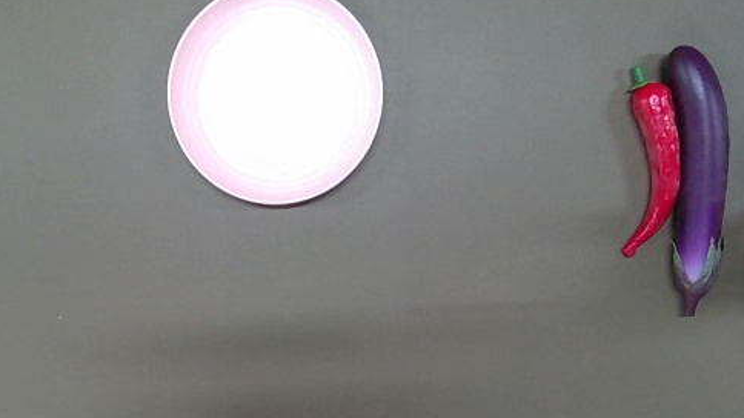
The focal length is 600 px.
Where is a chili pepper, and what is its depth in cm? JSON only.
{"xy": [654, 112], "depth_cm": 53.3}
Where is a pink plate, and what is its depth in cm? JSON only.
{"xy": [275, 79], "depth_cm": 55.3}
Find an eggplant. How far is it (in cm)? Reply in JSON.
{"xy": [687, 74], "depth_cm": 51.7}
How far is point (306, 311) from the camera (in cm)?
59.2
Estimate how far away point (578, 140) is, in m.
0.560
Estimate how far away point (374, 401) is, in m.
0.603
